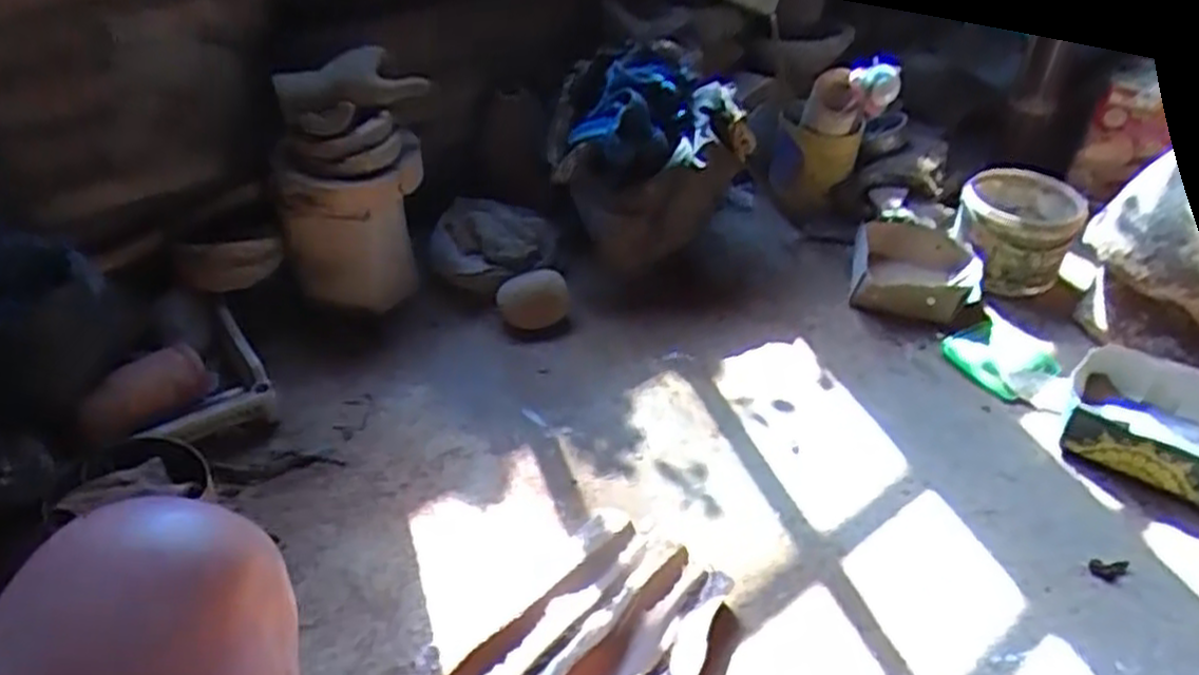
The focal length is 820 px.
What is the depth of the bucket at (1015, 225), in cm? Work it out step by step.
Opposite edges: (956, 214), (1090, 214)
Physical size ≈ 20.7 cm
Apparent size = 1090 - 956 = 134 px
Depth = focal length · physical size / apparent size = 820 · 20.7 / 134 = 126.7 cm
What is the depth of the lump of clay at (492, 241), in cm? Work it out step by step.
Opposite edges: (428, 246), (558, 246)
Physical size ≈ 19.9 cm
Apparent size = 558 - 428 = 130 px
Depth = focal length · physical size / apparent size = 820 · 19.9 / 130 = 125.5 cm
